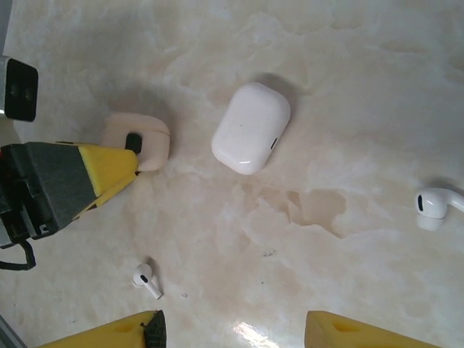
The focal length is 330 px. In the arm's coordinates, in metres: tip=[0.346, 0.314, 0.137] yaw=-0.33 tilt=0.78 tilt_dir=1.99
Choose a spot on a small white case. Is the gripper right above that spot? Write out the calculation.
Small white case: pixel (251, 126)
Spot straight below the gripper: (349, 277)
Gap right in the picture ≈ -0.054 m
Gap up in the picture ≈ 0.097 m
Picture right, in the arm's axes = (cos(yaw), sin(yaw)) = (cos(-0.33), sin(-0.33)) = (0.946, -0.324)
Picture up, in the arm's axes = (-sin(yaw), cos(yaw)) = (0.324, 0.946)
Move = gap right · picture right + gap up · picture up = -0.054 · (0.946, -0.324) + 0.097 · (0.324, 0.946) = (-0.020, 0.109) m
Target = tip + move = (0.346, 0.314) + (-0.020, 0.109) = (0.326, 0.423) m
Length of the move = √((-0.020)² + 0.109²) = 0.111 m
Lined up (within 0.02 m)? 0.111 ≥ 0.02, so no
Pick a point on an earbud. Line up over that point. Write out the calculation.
Earbud: pixel (433, 201)
Spot straight below the gripper: (349, 277)
Gap right in the picture ≈ 0.046 m
Gap up in the picture ≈ 0.042 m
Picture right, in the arm's axes = (cos(yaw), sin(yaw)) = (cos(-0.33), sin(-0.33)) = (0.946, -0.324)
Picture up, in the arm's axes = (-sin(yaw), cos(yaw)) = (0.324, 0.946)
Move = gap right · picture right + gap up · picture up = 0.046 · (0.946, -0.324) + 0.042 · (0.324, 0.946) = (0.057, 0.025) m
Target = tip + move = (0.346, 0.314) + (0.057, 0.025) = (0.403, 0.339) m
Length of the move = √(0.057² + 0.025²) = 0.062 m
Lined up before the move (within 0.02 m)? 0.062 ≥ 0.02, so no
